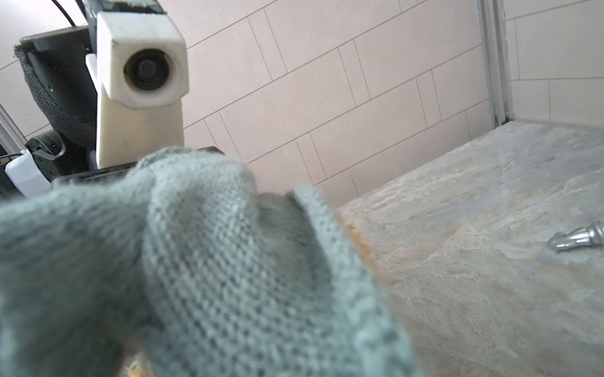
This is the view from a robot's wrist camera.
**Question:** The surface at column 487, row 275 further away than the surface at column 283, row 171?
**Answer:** Nope.

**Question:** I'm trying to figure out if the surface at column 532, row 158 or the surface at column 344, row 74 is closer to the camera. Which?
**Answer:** The surface at column 532, row 158.

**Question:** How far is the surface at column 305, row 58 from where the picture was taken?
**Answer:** 64.5 centimetres.

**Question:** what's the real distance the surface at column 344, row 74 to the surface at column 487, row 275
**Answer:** 46.7 centimetres.

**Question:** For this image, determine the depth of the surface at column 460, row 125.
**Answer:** 76.5 centimetres.

